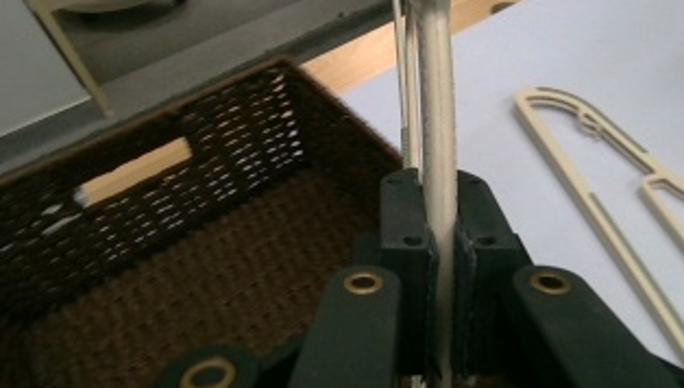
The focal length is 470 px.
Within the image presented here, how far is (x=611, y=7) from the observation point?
1.848 feet

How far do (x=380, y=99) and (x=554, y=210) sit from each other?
210 millimetres

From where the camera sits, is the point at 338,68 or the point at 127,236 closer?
the point at 127,236

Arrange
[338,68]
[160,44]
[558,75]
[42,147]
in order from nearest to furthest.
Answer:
1. [558,75]
2. [338,68]
3. [42,147]
4. [160,44]

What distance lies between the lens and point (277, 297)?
358 mm

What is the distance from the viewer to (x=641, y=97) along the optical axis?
462 mm

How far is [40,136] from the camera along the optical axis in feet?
4.56

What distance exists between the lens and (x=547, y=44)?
0.53m

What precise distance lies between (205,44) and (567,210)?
1.52 metres

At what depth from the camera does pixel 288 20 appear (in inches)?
67.30

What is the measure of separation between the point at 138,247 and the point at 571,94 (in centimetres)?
41.9

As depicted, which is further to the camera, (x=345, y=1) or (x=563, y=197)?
(x=345, y=1)

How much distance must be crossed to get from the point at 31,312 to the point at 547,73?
517 mm

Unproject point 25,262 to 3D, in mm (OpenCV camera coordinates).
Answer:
(-213, 46, 338)

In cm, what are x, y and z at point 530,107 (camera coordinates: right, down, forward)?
(18.6, -8.5, 45.0)

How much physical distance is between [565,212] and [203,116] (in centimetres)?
29.9

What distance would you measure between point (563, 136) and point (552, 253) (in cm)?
13.7

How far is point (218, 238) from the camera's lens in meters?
0.40

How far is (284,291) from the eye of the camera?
0.36 metres

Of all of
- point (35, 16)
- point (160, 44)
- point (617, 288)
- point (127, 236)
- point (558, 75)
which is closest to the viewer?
point (617, 288)

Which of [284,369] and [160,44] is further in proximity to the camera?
[160,44]

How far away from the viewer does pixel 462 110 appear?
473 mm

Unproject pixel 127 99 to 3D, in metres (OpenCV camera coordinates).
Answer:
(-0.658, -0.294, 1.506)
